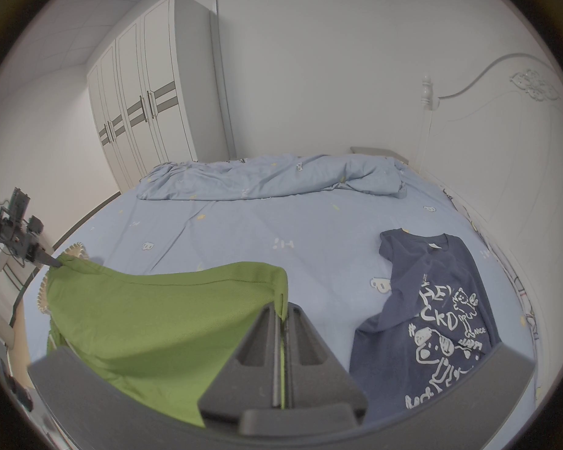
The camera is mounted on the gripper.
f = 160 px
> Estimate depth: pixel (209,141).
117.8 cm
> Please determine how far apart pixel (320,243) and pixel (159,198) are.
75.3 cm
> Depth estimate for pixel (352,295), please.
25.0 cm
> Could you estimate how far pixel (251,176) is from the camera?
59.9 cm
> Which is further off, pixel (320,243) or pixel (152,236)?
Pixel (152,236)
> the camera and pixel (159,198) less than 100 cm apart?
Yep
> Give the 3D distance separating pixel (234,175) and pixel (152,236).
38.9 cm
> From the camera, how far is pixel (234,175)?
62.6 cm
